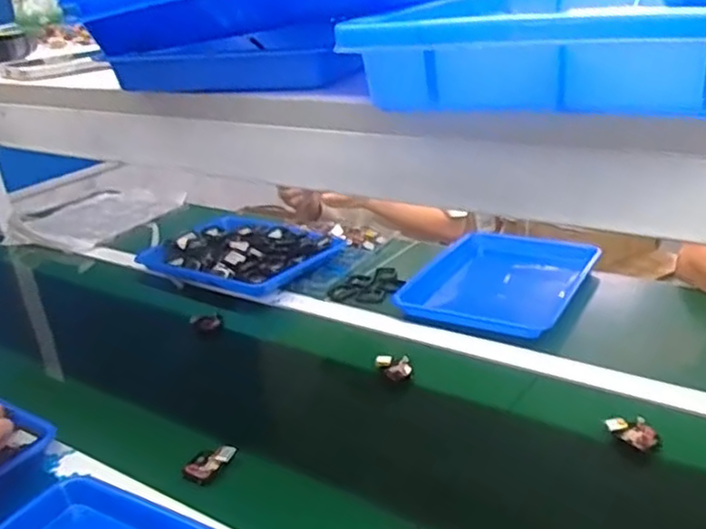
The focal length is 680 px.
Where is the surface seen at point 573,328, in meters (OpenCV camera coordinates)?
(0.342, 0.100, 1.034)

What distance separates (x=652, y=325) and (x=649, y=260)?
1.521 meters

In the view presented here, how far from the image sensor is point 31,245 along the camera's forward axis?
144.6cm

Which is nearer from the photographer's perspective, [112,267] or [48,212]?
[112,267]

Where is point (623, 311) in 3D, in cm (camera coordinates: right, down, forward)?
(41.4, 7.2, 101.8)

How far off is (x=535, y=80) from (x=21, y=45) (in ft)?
1.781

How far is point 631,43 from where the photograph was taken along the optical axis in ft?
0.916

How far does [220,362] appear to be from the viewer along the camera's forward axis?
2.223m

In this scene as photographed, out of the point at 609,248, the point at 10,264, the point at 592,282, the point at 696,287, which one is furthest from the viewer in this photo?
the point at 609,248

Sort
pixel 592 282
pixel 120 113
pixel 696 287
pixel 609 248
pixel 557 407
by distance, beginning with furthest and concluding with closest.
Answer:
pixel 609 248 → pixel 592 282 → pixel 696 287 → pixel 557 407 → pixel 120 113

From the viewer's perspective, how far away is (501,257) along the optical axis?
1172 mm

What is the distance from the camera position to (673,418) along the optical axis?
2.598 ft

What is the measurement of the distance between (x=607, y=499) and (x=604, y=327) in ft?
1.128

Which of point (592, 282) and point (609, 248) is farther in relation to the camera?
point (609, 248)

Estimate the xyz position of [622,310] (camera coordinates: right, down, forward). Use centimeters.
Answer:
(41.4, 7.1, 102.2)

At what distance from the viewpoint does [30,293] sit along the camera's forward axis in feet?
5.293

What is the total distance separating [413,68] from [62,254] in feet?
3.934

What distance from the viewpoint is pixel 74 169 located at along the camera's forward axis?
2.096 meters

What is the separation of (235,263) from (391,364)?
1.285 ft

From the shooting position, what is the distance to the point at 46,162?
203.6 cm

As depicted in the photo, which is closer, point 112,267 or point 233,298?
point 233,298

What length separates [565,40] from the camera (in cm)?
29.1

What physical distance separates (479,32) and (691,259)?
32.78 inches
